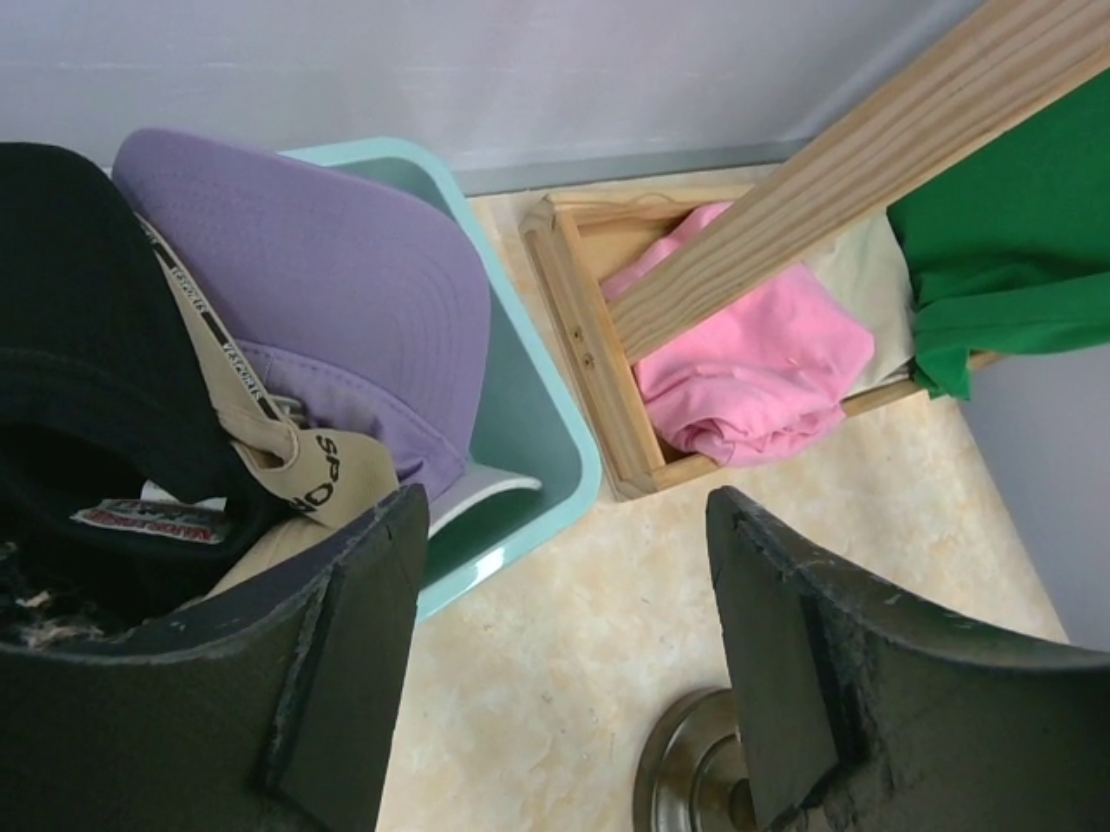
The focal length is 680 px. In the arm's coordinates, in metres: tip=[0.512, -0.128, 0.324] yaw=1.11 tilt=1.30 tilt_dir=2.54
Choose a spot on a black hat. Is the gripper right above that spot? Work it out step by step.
Black hat: pixel (106, 408)
Spot straight below the gripper: (345, 626)
Offset right in the image ~ -0.115 m
Offset up in the image ~ 0.052 m
Image right, in the arm's axes = (cos(yaw), sin(yaw)) = (cos(1.11), sin(1.11)) = (0.445, 0.896)
Image up, in the arm's axes = (-sin(yaw), cos(yaw)) = (-0.896, 0.445)
Move = offset right * image right + offset up * image up = -0.115 * (0.445, 0.896) + 0.052 * (-0.896, 0.445) = (-0.098, -0.080) m
Goal = tip + move = (0.512, -0.128) + (-0.098, -0.080) = (0.414, -0.208) m
Distance to move = sqrt((-0.098)**2 + (-0.080)**2) = 0.127 m
Lined up (within 0.02 m)? 0.127 >= 0.02, so no
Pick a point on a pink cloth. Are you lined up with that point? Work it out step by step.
Pink cloth: pixel (750, 385)
Spot straight below the gripper: (345, 626)
Offset right in the image ~ 0.262 m
Offset up in the image ~ 0.180 m
Image right, in the arm's axes = (cos(yaw), sin(yaw)) = (cos(1.11), sin(1.11)) = (0.445, 0.896)
Image up, in the arm's axes = (-sin(yaw), cos(yaw)) = (-0.896, 0.445)
Move = offset right * image right + offset up * image up = 0.262 * (0.445, 0.896) + 0.180 * (-0.896, 0.445) = (-0.045, 0.315) m
Goal = tip + move = (0.512, -0.128) + (-0.045, 0.315) = (0.467, 0.187) m
Distance to move = sqrt((-0.045)**2 + 0.315**2) = 0.318 m
Lined up (within 0.02 m)? 0.318 >= 0.02, so no
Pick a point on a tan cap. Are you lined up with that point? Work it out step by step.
Tan cap: pixel (330, 475)
Spot straight below the gripper: (345, 626)
Offset right in the image ~ -0.040 m
Offset up in the image ~ 0.029 m
Image right, in the arm's axes = (cos(yaw), sin(yaw)) = (cos(1.11), sin(1.11)) = (0.445, 0.896)
Image up, in the arm's axes = (-sin(yaw), cos(yaw)) = (-0.896, 0.445)
Move = offset right * image right + offset up * image up = -0.040 * (0.445, 0.896) + 0.029 * (-0.896, 0.445) = (-0.044, -0.023) m
Goal = tip + move = (0.512, -0.128) + (-0.044, -0.023) = (0.468, -0.151) m
Distance to move = sqrt((-0.044)**2 + (-0.023)**2) = 0.050 m
Lined up (within 0.02 m)? 0.050 >= 0.02, so no
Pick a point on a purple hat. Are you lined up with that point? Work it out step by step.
Purple hat: pixel (349, 286)
Spot straight below the gripper: (345, 626)
Offset right in the image ~ -0.044 m
Offset up in the image ~ 0.100 m
Image right, in the arm's axes = (cos(yaw), sin(yaw)) = (cos(1.11), sin(1.11)) = (0.445, 0.896)
Image up, in the arm's axes = (-sin(yaw), cos(yaw)) = (-0.896, 0.445)
Move = offset right * image right + offset up * image up = -0.044 * (0.445, 0.896) + 0.100 * (-0.896, 0.445) = (-0.109, 0.005) m
Goal = tip + move = (0.512, -0.128) + (-0.109, 0.005) = (0.403, -0.123) m
Distance to move = sqrt((-0.109)**2 + 0.005**2) = 0.109 m
Lined up (within 0.02 m)? 0.109 >= 0.02, so no
